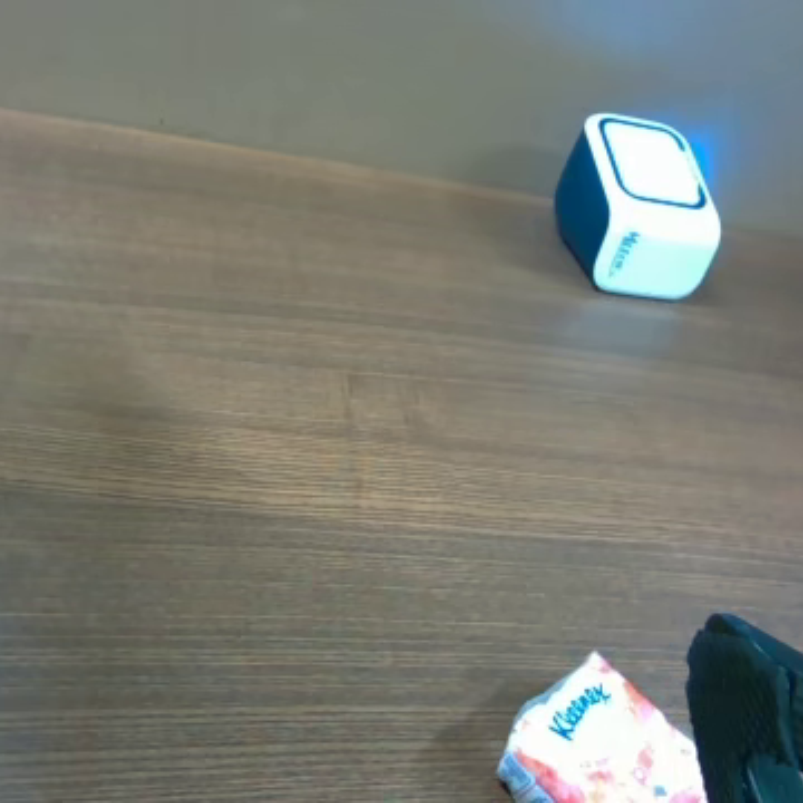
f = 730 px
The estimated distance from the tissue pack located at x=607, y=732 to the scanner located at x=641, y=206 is 0.378 m.
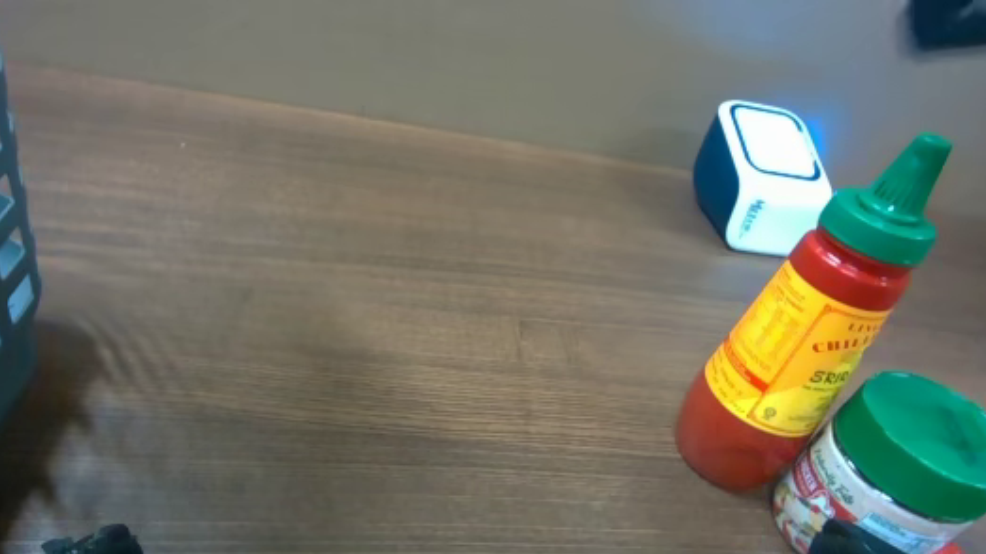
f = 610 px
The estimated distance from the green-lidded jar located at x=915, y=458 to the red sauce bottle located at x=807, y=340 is 0.061 m.
